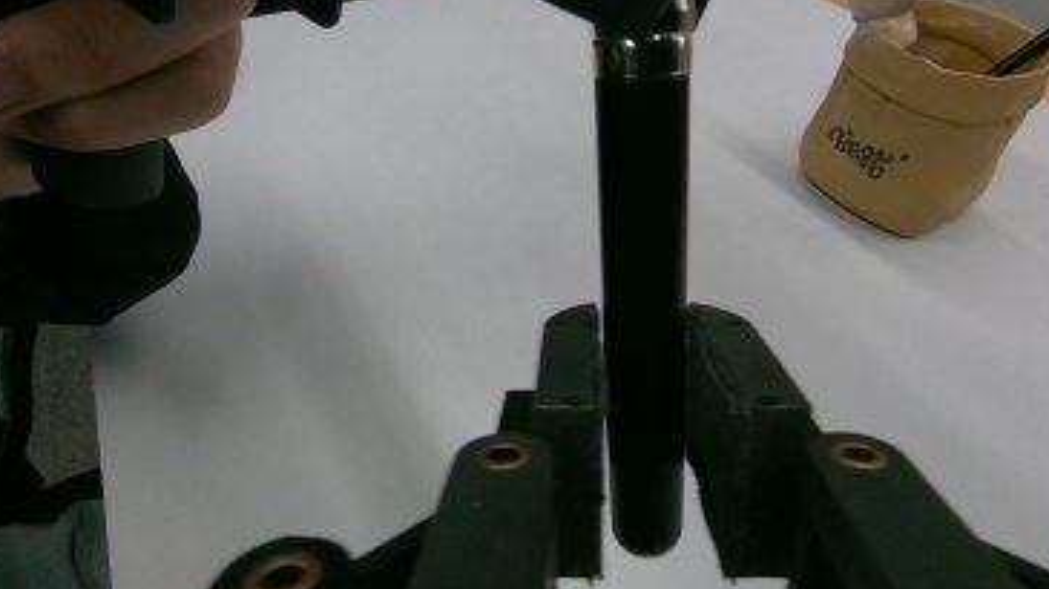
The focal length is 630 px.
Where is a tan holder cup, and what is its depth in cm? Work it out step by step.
Location: (918, 122)
Endpoints: (841, 70), (1000, 150)
Span in pixels = √((1000 − 841)² + (150 − 70)²) = 178 px
Physical span ≈ 7.3 cm
Depth = focal length × physical span / span in pixels = 630 × 7.3 / 178 = 25.8 cm
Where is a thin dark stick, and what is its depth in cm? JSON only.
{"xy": [1021, 53], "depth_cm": 24.9}
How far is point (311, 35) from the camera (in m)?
0.41
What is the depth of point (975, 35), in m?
0.27
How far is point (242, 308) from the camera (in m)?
0.24
